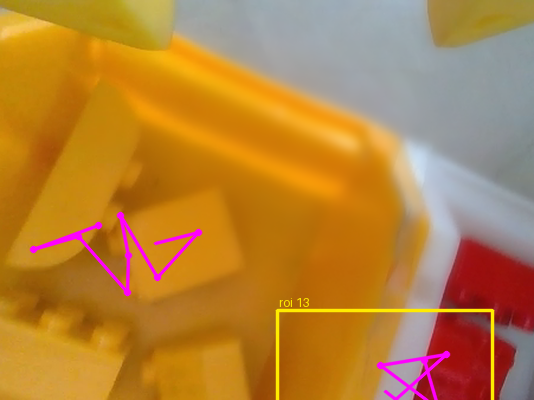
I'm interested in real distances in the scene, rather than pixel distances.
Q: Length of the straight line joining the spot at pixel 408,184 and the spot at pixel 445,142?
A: 10.2 cm
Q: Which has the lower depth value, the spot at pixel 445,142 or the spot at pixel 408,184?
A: the spot at pixel 408,184
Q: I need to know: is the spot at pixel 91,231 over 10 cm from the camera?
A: yes
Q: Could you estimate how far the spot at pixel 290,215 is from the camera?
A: 19.2 cm
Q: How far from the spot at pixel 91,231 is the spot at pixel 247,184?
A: 6.3 cm
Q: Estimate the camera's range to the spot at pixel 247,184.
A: 18.9 cm
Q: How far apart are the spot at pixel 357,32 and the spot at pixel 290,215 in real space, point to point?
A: 9.1 cm
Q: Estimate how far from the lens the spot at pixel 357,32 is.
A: 21.0 cm
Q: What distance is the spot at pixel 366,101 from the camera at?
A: 20.7 cm
